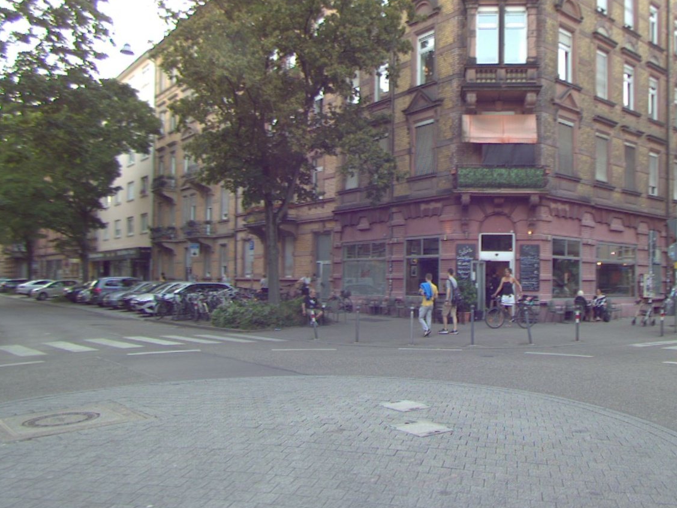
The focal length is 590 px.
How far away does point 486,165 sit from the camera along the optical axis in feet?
66.7

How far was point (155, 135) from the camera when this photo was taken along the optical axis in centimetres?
4759

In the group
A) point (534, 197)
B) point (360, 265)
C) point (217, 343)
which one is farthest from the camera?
point (360, 265)

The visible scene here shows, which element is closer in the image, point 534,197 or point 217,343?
point 217,343

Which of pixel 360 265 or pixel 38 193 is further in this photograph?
pixel 38 193

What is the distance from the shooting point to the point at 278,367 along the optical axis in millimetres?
9993

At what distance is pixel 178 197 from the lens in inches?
1708

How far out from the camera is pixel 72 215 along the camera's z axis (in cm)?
4304

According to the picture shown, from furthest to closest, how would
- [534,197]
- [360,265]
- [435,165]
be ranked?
[360,265] > [435,165] > [534,197]

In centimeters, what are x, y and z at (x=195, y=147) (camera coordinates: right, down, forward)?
(-491, -354, 2128)

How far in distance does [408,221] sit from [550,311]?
6.41 meters

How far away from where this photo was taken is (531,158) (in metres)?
20.5

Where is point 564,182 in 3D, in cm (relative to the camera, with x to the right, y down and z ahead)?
(865, -265, 2189)

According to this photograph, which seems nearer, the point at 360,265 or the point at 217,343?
the point at 217,343

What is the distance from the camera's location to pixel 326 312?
2410cm

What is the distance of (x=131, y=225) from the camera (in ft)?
172

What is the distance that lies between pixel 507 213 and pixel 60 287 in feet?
128

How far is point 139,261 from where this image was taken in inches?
1997

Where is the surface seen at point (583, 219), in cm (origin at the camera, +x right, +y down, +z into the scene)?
(969, -131, 2249)

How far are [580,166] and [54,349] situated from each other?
62.1 ft

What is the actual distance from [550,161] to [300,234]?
43.6ft

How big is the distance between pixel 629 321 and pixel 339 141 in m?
11.9

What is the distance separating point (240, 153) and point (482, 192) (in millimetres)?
8603
